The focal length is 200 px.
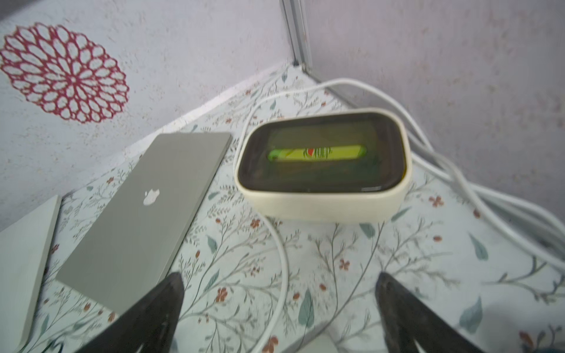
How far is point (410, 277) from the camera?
0.201m

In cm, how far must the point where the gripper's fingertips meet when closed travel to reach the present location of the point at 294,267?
15.4

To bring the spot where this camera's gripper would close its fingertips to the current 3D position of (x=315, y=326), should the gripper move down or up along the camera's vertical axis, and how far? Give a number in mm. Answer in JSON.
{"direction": "down", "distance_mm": 96}

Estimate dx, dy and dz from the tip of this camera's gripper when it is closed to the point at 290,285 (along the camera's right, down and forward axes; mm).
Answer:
(11, 71, 134)

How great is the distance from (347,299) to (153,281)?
0.253 metres

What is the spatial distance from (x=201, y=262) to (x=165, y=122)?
1.243 ft

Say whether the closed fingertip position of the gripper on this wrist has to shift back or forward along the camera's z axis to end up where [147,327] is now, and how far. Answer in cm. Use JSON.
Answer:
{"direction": "back", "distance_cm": 2.4}

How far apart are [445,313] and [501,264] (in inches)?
2.78

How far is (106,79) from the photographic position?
407 millimetres

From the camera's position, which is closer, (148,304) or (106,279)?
(148,304)

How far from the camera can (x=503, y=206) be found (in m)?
0.210

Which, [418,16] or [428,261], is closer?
[428,261]

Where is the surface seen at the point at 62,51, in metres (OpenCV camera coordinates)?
(-0.391, -0.205, 0.355)

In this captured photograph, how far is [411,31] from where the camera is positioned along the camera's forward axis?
0.258m

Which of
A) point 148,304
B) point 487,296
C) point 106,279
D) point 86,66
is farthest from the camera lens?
point 86,66

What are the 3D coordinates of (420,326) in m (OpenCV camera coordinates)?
(0.048, 0.049, 0.067)

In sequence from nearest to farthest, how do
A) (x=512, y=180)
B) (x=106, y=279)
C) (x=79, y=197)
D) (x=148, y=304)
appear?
(x=148, y=304)
(x=512, y=180)
(x=106, y=279)
(x=79, y=197)

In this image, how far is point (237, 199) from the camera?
1.049 ft

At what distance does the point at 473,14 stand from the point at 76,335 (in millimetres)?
599

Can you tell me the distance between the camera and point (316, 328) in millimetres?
201

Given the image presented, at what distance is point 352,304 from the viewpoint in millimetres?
203

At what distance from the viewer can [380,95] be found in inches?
13.18

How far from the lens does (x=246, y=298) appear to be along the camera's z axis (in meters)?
0.235

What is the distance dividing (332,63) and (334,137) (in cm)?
28.6

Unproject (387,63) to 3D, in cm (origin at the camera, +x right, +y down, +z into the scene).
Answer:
(17.1, -16.3, 31.4)

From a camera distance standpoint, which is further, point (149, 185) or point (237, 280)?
point (149, 185)

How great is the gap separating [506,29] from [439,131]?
13.0 centimetres
